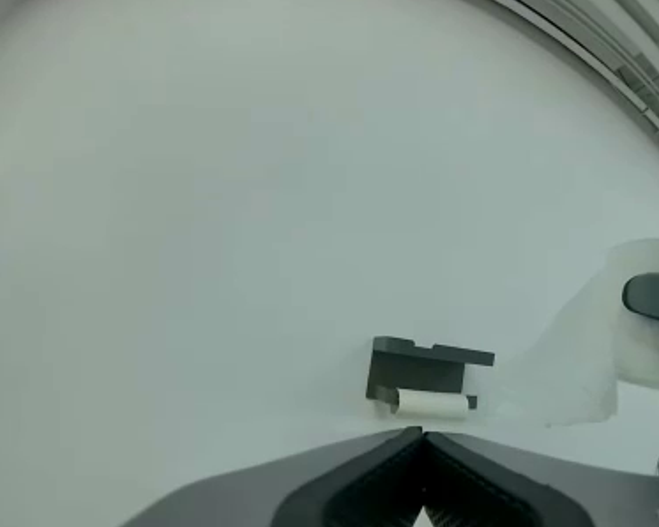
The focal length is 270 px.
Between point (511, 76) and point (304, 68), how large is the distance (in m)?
0.67

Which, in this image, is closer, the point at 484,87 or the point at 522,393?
the point at 522,393

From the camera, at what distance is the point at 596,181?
556 mm

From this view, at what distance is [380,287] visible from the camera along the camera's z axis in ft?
1.41

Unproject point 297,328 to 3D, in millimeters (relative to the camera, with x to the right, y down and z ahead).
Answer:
(-50, 95, 404)

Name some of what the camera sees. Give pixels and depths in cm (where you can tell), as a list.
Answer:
- holder (424,375): 38.5 cm
- roll (633,347)

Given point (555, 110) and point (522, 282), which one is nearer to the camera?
point (522, 282)

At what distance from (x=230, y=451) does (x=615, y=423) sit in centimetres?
85.2

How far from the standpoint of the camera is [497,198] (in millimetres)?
506

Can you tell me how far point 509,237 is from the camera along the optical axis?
47.6 centimetres

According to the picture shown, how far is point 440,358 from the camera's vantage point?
0.31m

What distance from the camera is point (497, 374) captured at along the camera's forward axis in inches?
15.20

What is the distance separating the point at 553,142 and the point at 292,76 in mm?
731

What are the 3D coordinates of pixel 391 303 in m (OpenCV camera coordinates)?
(0.098, 0.064, 0.421)

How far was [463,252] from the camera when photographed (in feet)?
1.50

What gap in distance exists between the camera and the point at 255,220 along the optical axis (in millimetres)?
453

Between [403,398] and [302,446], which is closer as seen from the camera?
[403,398]

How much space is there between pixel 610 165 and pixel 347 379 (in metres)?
1.11
